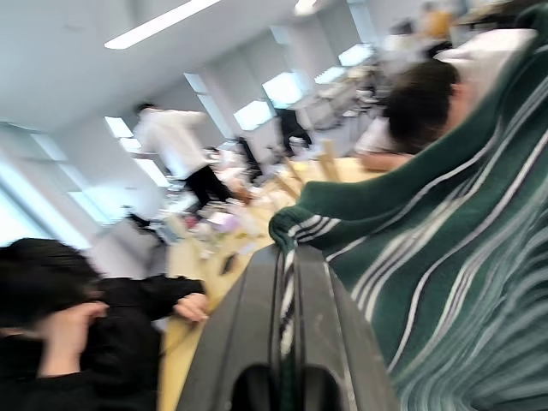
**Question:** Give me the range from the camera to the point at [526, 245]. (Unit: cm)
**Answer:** about 13.1 centimetres

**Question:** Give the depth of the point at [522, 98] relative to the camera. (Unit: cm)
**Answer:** about 11.9 centimetres

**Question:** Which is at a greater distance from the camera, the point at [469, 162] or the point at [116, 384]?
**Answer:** the point at [116, 384]

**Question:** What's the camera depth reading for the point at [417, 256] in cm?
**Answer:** about 11.6 centimetres

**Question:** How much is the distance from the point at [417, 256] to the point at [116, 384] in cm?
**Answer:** about 72.6 centimetres

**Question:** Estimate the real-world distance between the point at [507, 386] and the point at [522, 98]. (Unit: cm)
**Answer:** about 14.8 centimetres

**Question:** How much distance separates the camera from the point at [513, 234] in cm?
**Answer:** about 11.9 centimetres

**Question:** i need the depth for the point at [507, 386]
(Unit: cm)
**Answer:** about 13.8 centimetres

